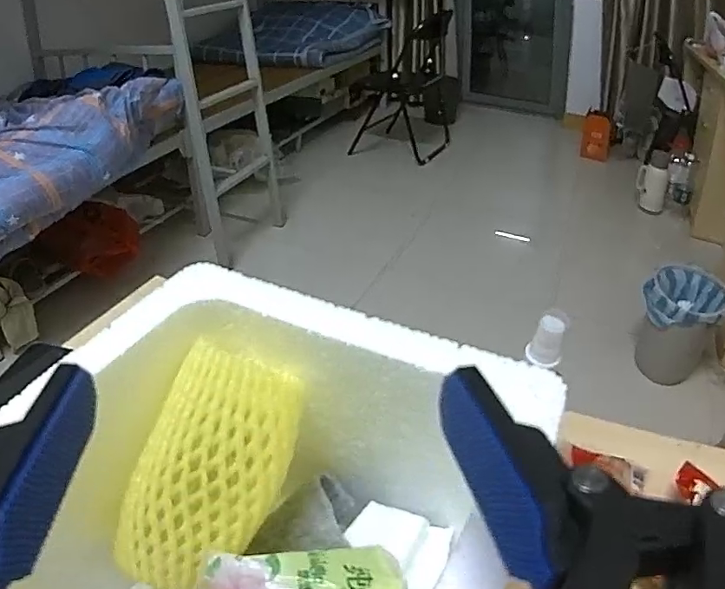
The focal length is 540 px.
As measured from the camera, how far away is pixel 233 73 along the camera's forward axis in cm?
233.5

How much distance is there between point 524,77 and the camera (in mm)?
3326

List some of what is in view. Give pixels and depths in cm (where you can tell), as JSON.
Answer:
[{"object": "rumpled blue quilt", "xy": [15, 160], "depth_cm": 107.6}, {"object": "yellow foam net sleeve", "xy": [210, 476]}]

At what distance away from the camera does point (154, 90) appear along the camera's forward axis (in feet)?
4.670

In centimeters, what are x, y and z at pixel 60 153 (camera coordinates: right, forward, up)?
(-75.5, 115.1, 34.7)

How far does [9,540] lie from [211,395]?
0.151 metres

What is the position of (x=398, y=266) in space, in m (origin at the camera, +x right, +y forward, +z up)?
(0.130, 1.916, 0.098)

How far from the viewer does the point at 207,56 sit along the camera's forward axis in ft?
8.825

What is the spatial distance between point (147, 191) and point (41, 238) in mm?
637

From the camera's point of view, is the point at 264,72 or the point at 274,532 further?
the point at 264,72

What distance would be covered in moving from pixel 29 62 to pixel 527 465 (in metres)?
2.654

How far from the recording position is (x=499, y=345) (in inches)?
62.34

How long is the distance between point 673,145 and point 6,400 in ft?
9.409

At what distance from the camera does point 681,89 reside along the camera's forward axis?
2.186 meters

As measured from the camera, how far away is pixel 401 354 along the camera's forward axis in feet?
0.658

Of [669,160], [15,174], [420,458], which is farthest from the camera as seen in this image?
[669,160]

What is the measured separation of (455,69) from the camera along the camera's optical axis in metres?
3.397

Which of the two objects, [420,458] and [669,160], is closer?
[420,458]
